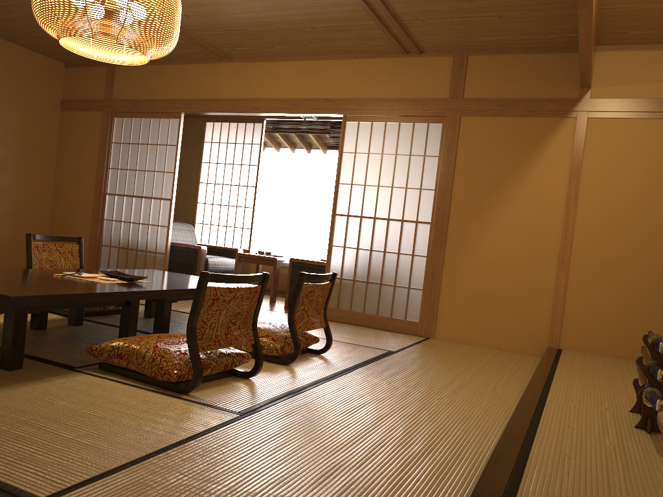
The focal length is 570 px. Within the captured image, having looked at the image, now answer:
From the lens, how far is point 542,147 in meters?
4.66

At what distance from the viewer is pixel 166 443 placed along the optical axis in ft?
6.31

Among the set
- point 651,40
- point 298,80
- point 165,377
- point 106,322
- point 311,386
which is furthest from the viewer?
point 298,80

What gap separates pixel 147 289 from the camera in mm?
3197

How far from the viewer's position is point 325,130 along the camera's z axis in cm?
738

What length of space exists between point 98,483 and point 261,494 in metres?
0.45

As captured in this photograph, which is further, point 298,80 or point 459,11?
point 298,80

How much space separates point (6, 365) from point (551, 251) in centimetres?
386

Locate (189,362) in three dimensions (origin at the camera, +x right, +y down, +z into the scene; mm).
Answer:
(-646, 468, 2611)

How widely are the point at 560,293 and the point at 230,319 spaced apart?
117 inches

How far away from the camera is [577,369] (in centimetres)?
372

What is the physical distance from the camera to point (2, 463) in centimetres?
164

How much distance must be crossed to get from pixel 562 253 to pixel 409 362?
1710mm

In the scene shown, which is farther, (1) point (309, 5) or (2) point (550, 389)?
(1) point (309, 5)

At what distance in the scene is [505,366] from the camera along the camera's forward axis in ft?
13.3

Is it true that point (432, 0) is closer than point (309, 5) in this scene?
Yes

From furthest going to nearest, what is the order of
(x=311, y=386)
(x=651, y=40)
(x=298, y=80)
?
(x=298, y=80) > (x=651, y=40) > (x=311, y=386)

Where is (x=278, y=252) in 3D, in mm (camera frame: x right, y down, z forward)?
(-1198, -163, 12873)

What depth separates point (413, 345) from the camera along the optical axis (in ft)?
14.7

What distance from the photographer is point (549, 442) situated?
2.10 metres

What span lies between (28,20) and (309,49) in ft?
8.80

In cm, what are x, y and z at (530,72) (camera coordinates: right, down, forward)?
(163, -154, 471)

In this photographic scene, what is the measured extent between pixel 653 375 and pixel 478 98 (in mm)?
3116
